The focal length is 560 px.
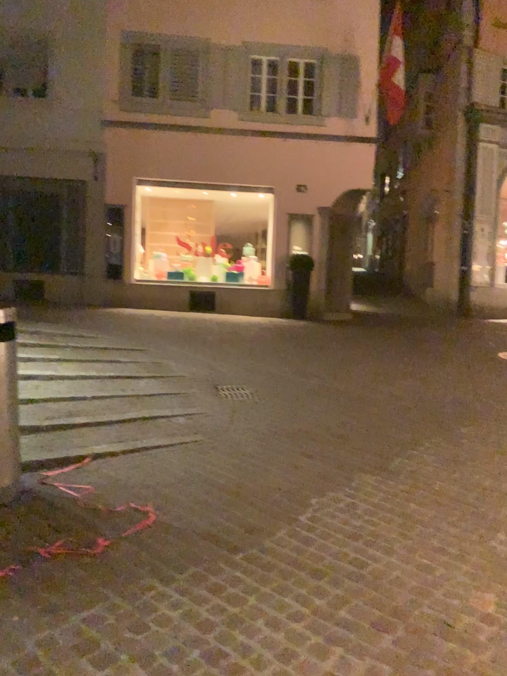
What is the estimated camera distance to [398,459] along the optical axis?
4.18m

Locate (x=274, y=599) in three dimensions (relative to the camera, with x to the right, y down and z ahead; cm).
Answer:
(10, 121, 253)

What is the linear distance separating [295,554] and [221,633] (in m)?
0.70

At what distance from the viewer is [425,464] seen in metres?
4.09

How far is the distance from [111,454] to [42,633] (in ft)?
6.25

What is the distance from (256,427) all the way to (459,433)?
1704 mm

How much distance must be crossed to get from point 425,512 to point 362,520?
0.41m

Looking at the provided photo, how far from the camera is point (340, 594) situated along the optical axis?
2572 mm

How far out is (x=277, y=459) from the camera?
13.7ft

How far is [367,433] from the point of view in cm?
475

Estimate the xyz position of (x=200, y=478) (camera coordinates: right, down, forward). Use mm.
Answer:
(-354, 1008, 3848)

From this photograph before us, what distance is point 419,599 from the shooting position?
8.32 ft

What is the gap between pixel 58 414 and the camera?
476 cm

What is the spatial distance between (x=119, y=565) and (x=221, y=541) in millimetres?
551

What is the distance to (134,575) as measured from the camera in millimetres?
2721

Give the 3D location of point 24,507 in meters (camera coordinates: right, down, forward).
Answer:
(-1.38, 1.06, 3.39)

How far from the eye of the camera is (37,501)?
3.45 m
